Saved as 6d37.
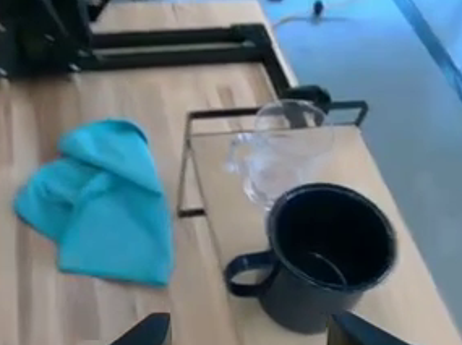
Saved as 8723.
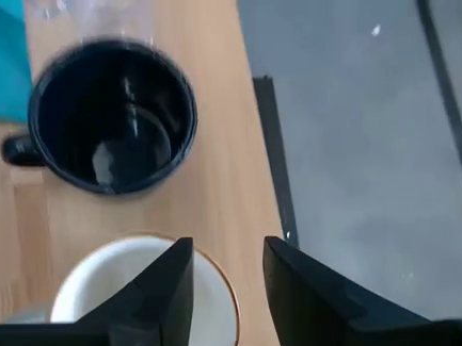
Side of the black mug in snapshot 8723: left.
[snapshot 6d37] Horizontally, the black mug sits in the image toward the right.
